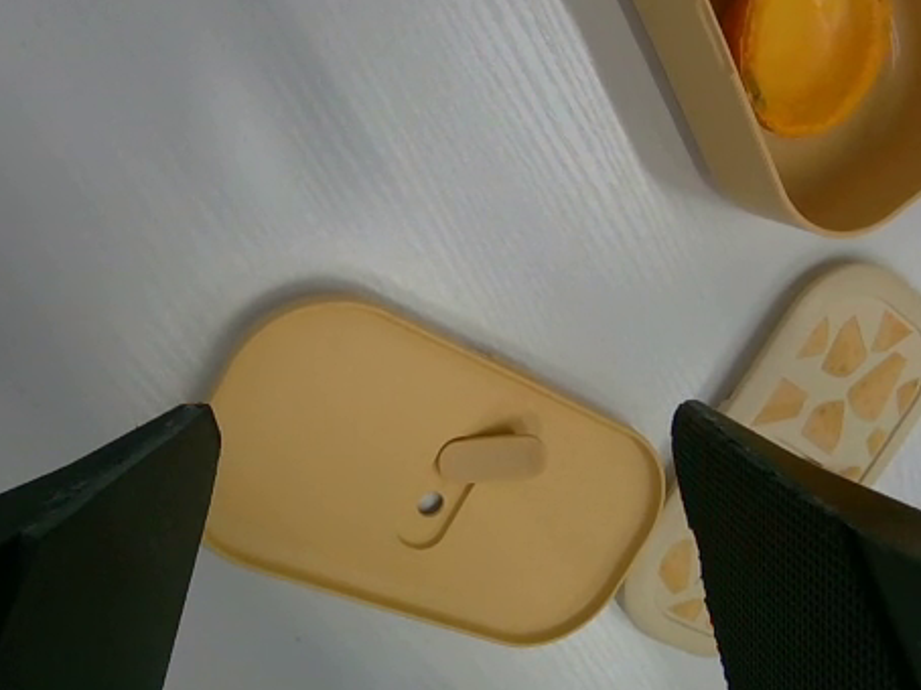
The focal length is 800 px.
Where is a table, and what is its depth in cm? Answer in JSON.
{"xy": [78, 78], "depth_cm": 21.8}
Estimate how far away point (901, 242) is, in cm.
33.7
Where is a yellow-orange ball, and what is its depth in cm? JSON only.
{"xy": [808, 27], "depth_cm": 25.9}
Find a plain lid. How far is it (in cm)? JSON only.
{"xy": [323, 443], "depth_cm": 27.0}
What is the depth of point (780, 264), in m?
0.318
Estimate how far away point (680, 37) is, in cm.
24.9
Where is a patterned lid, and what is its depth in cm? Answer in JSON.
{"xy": [838, 392], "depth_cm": 33.9}
